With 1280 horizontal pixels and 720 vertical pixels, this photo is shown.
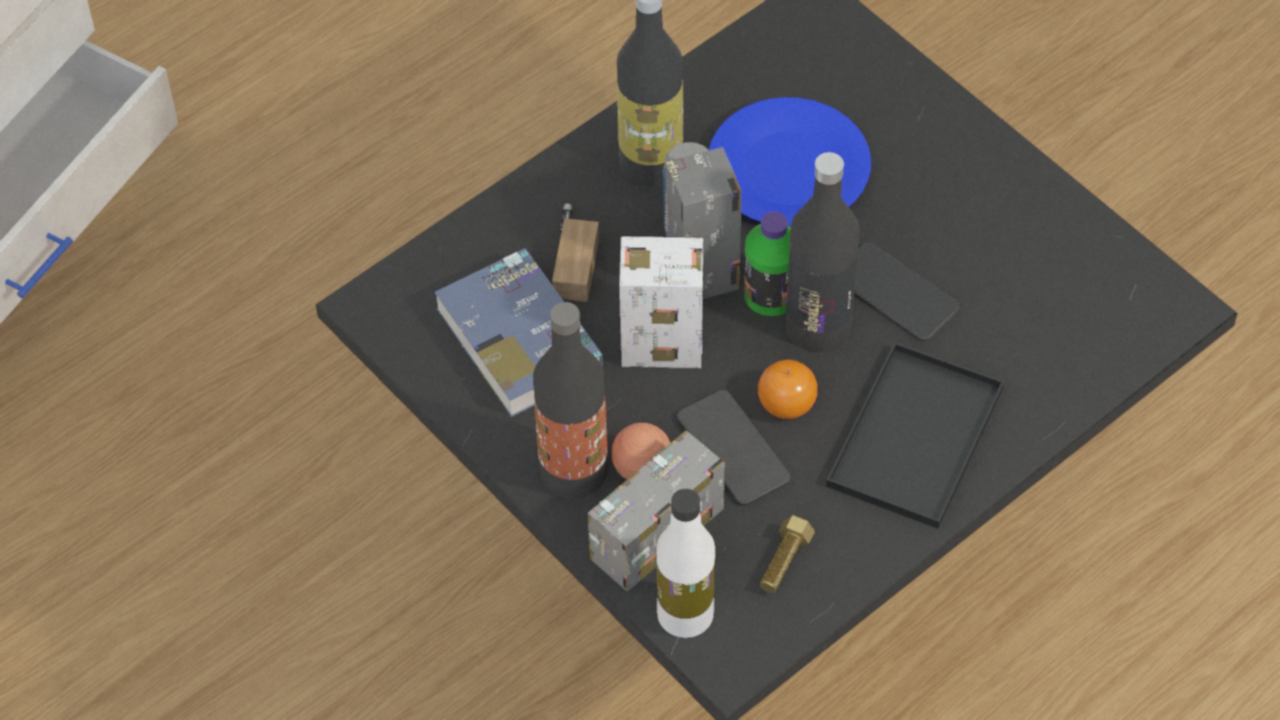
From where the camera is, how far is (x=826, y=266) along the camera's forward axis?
10.448 ft

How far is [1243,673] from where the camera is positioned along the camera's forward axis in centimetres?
376.8

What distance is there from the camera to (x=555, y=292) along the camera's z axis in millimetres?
3333

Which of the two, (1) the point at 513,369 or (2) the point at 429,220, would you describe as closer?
(1) the point at 513,369

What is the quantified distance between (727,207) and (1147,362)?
517mm

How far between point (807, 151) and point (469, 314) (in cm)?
47.3

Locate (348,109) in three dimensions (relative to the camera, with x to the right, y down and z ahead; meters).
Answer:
(-0.434, -0.373, 4.318)

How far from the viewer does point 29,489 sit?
12.955ft

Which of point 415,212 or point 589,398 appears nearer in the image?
point 589,398

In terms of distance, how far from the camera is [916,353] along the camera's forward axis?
330.6 cm

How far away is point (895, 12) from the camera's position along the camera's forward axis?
4.41m

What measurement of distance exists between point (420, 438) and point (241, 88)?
69.2 cm

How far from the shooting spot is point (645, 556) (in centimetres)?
312.4

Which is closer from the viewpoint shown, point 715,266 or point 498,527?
point 715,266

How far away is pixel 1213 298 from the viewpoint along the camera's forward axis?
3.36m

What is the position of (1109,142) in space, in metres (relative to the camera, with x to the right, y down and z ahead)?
(0.691, -0.320, 4.266)

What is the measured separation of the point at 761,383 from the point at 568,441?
25.6cm
